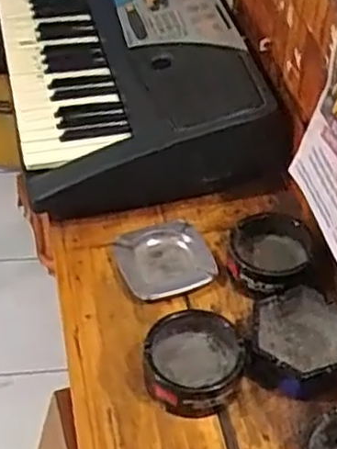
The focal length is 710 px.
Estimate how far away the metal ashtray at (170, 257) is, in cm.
85.0
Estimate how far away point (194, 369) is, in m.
0.709
